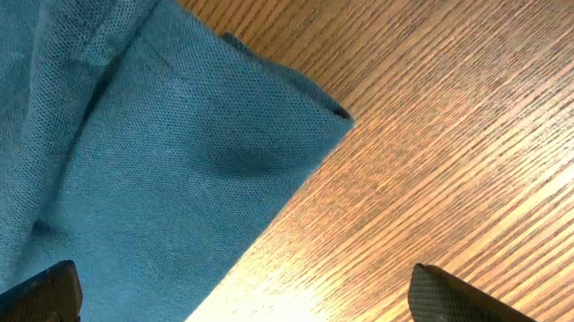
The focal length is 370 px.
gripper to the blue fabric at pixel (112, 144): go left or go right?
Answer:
From what I can see, left.
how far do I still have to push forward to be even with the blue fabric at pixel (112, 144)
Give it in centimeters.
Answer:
The blue fabric at pixel (112, 144) is 6.1 centimeters ahead.
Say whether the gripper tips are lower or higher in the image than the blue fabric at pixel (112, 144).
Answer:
The gripper tips are lower in the image.
